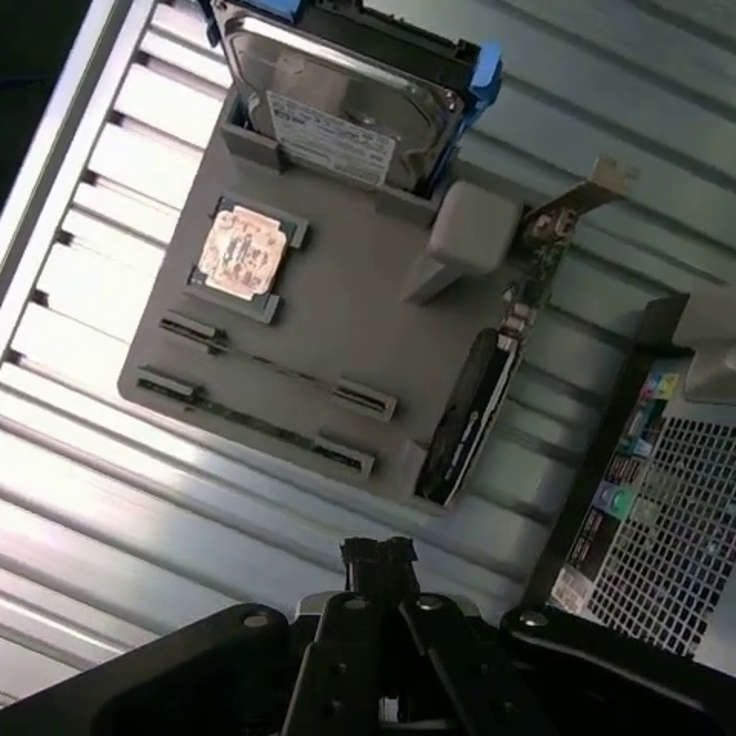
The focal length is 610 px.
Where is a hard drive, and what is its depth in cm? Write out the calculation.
Position in the image: (365, 98)
Edge pixels: (222, 50), (468, 128)
Span in the image = √((468 - 222)² + (128 - 50)²) = 258 px
True span ≈ 10.5 cm
Distance from the camera = focal length × true span / span in the image = 610 × 10.5 / 258 = 24.8 cm
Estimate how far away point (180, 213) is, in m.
0.361
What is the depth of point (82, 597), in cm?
37.1
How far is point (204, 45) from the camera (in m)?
0.366
